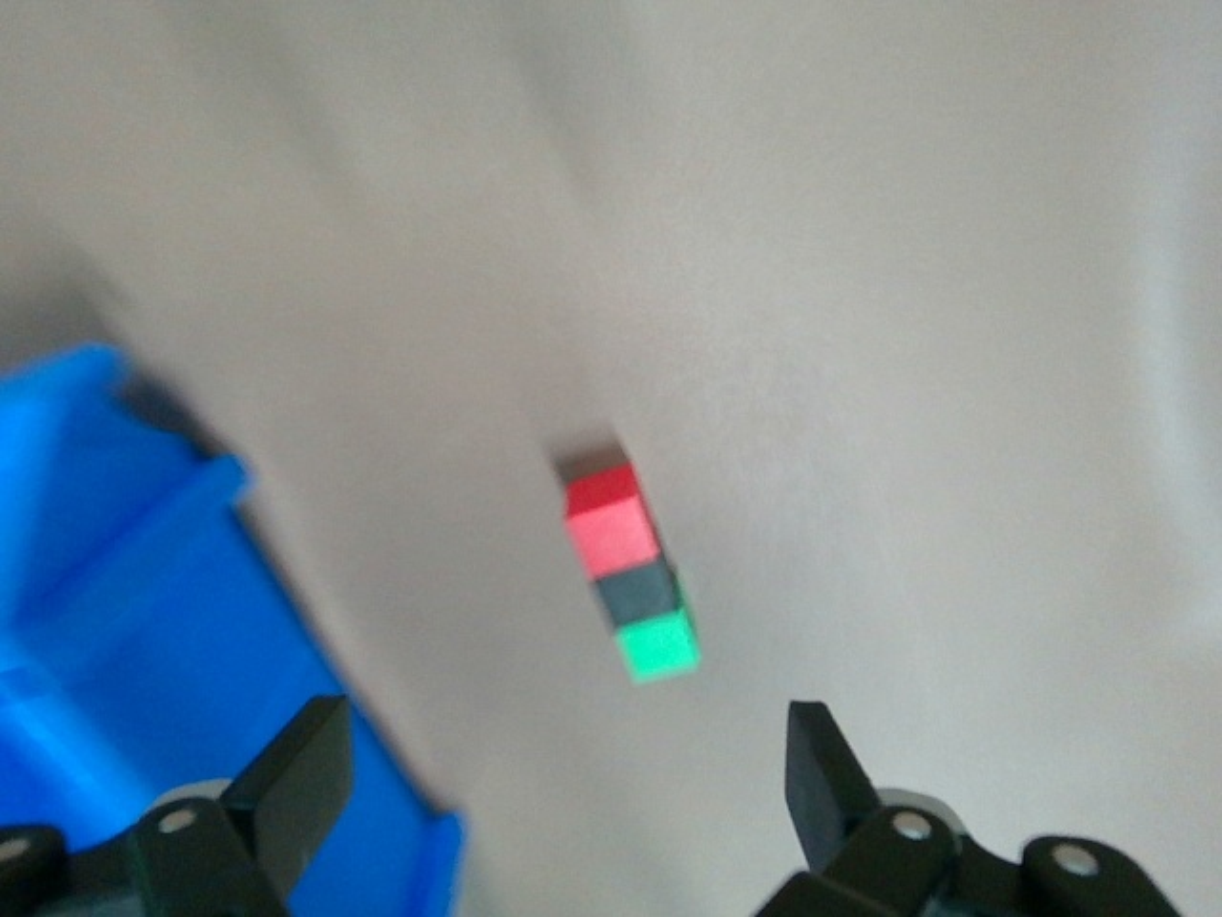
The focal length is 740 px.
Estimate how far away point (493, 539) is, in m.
0.39
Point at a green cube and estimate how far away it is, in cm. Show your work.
Location: (659, 648)
Edges: (625, 658), (693, 634)
Apparent size = sqrt((693 - 625)^2 + (658 - 634)^2) = 72 px
Physical size ≈ 3.6 cm
Distance from the camera = focal length * physical size / apparent size = 740 * 3.6 / 72 = 37.0 cm
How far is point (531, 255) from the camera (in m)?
0.32
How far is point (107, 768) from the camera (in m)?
0.24
